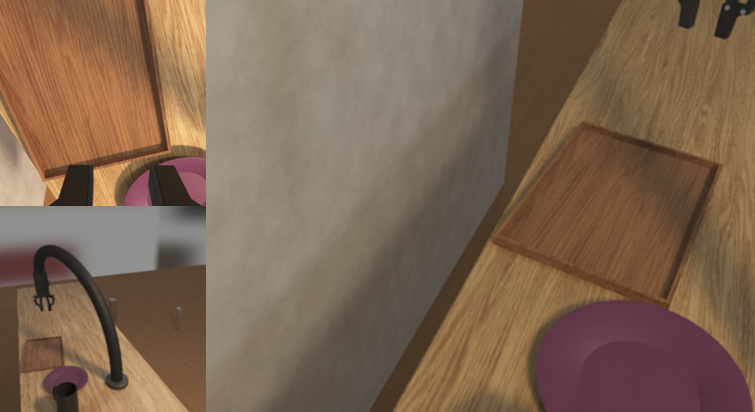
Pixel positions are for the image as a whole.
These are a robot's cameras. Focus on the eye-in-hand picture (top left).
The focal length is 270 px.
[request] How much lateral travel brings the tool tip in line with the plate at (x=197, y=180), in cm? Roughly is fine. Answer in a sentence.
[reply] Taken left-right from the claw, the plate at (x=197, y=180) is located 14 centimetres right.
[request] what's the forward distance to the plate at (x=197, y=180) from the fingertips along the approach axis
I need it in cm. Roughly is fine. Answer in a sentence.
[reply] The fingertips would come level with the plate at (x=197, y=180) after a forward move of 22 centimetres.
